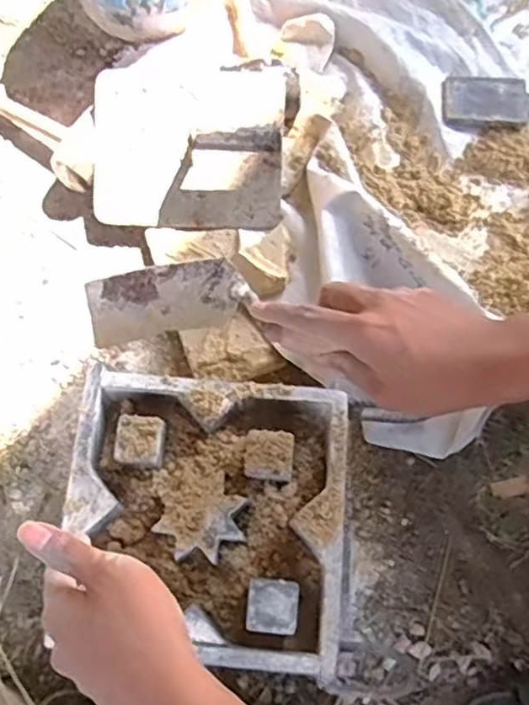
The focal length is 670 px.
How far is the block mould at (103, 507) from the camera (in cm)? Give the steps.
Edge pixels: (204, 379), (204, 664)
True span ≈ 24.4 cm
Apparent span = 664 - 379 = 285 px
Depth = focal length × true span / apparent span = 670 × 24.4 / 285 = 57.4 cm
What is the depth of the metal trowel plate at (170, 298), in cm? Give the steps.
Edge pixels: (90, 315), (249, 286)
True span ≈ 12.2 cm
Apparent span = √((249 - 90)² + (315 - 286)²) = 162 px
Depth = focal length × true span / apparent span = 670 × 12.2 / 162 = 50.5 cm
